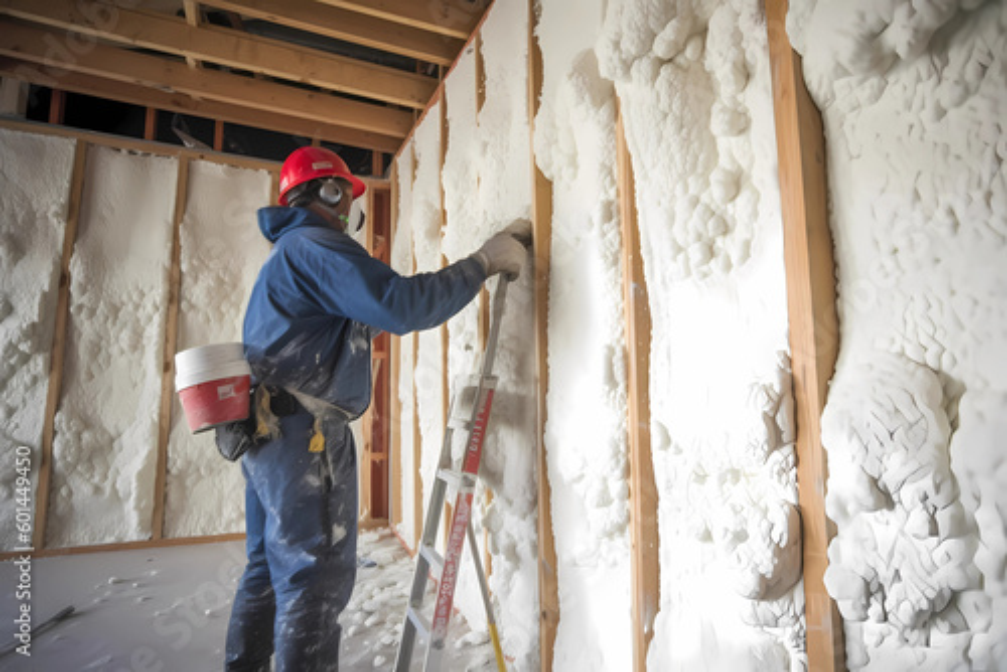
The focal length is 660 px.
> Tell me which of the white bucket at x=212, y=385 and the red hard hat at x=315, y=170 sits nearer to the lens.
The white bucket
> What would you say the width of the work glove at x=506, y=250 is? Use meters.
~0.116 meters
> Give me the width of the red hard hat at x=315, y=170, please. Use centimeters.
~20.4 centimeters
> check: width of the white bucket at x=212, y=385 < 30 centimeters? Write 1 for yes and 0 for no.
1
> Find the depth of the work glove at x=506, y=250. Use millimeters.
~1887 millimeters
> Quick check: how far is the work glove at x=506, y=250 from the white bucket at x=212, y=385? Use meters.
~0.886 meters
